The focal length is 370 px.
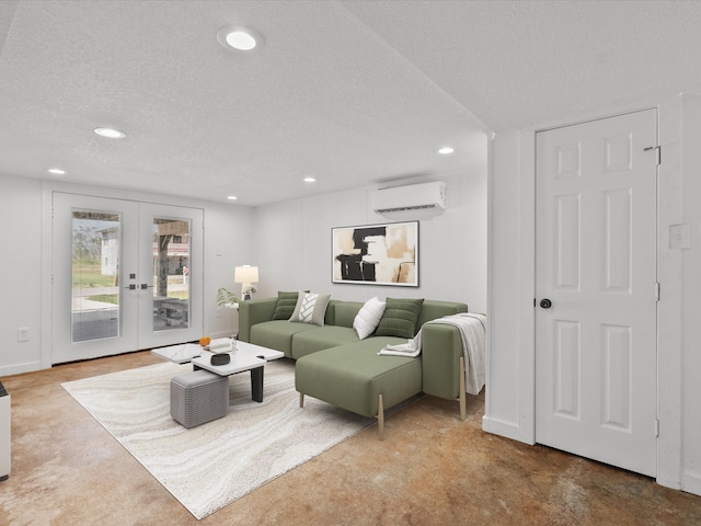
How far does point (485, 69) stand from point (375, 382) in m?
2.05

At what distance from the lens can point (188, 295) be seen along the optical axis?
5.72m

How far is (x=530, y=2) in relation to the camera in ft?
4.27

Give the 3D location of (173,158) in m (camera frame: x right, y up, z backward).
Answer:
(-1.69, 1.00, -3.50)

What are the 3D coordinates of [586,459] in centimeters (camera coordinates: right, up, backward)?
(149, -124, -230)

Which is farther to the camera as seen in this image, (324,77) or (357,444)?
(357,444)

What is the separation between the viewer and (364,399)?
262 centimetres

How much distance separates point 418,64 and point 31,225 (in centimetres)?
487

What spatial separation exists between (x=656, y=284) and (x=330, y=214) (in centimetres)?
388

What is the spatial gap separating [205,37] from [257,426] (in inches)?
99.5

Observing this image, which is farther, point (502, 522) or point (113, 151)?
point (113, 151)

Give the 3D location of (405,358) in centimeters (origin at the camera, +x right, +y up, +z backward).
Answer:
(46, -80, -304)

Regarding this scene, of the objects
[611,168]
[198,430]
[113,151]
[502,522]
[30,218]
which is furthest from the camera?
[30,218]

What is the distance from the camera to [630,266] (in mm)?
2172

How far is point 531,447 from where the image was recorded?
246 cm

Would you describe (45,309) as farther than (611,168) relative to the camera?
Yes

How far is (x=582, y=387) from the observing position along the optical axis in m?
2.32

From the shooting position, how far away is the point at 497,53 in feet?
5.32

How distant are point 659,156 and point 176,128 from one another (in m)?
3.15

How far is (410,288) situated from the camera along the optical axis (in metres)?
4.43

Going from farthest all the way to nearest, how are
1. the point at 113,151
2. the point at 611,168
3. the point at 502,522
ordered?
1. the point at 113,151
2. the point at 611,168
3. the point at 502,522

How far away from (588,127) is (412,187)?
206 centimetres

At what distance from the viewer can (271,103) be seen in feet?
7.59
